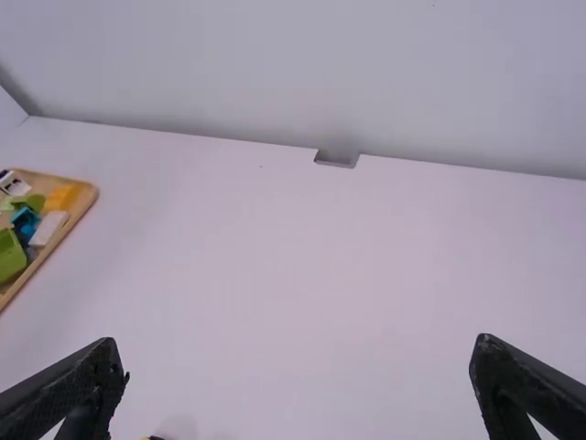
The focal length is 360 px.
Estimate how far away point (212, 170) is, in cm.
58.1
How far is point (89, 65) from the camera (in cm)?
63.9
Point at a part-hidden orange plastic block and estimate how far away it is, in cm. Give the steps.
Pixel: (59, 201)
Edges: (49, 211), (76, 184)
Size in pixels = sqrt((76 - 49)^2 + (211 - 184)^2) = 38 px
True size ≈ 6.1 cm
Depth = focal length * true size / size in pixels = 360 * 6.1 / 38 = 57.8 cm
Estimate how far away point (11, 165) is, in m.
0.712
